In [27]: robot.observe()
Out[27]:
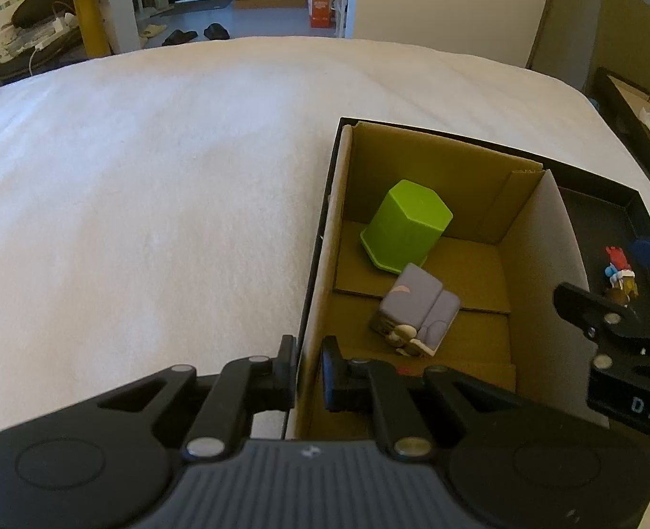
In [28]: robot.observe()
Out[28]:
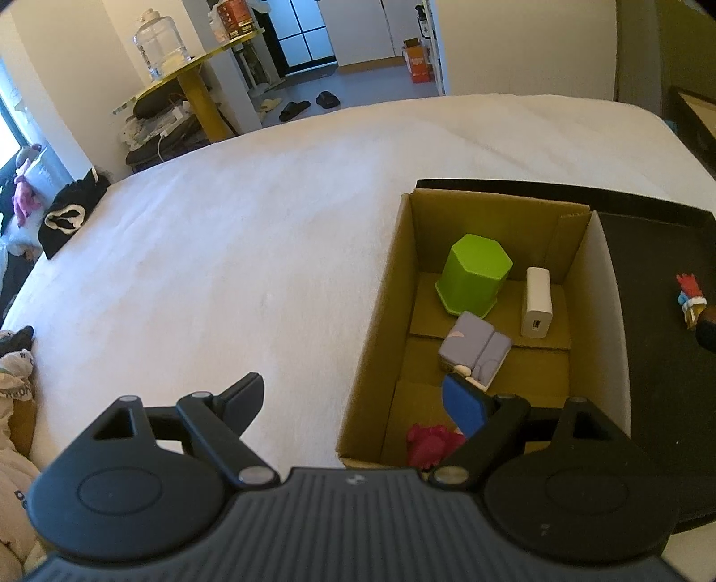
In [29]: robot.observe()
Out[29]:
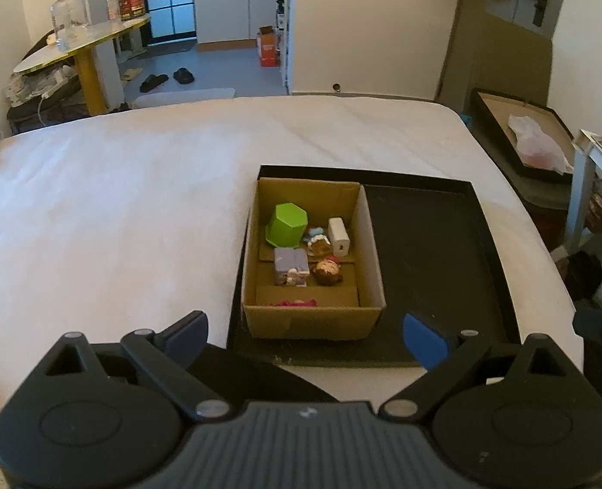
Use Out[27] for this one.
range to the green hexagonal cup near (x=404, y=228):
224 mm
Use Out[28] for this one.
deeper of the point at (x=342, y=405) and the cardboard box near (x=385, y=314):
The point at (x=342, y=405)
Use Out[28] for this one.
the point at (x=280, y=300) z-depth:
349 mm
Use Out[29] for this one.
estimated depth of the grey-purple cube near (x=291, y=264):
412 mm
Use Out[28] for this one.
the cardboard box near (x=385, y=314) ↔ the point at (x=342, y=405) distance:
105 mm
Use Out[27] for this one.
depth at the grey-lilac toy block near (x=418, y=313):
201 mm
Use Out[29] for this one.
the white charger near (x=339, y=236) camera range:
445 mm
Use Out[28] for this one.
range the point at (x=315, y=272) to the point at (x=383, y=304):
178 mm
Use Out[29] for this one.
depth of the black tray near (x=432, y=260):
483 mm
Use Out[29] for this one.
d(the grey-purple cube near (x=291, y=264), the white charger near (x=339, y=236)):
81 mm
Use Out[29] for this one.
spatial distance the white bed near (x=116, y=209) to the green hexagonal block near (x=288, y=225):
346 mm
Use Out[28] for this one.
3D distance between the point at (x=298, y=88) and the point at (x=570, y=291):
2730 mm
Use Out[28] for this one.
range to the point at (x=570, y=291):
240 mm
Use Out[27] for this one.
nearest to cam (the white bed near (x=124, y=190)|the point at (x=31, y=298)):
The point at (x=31, y=298)
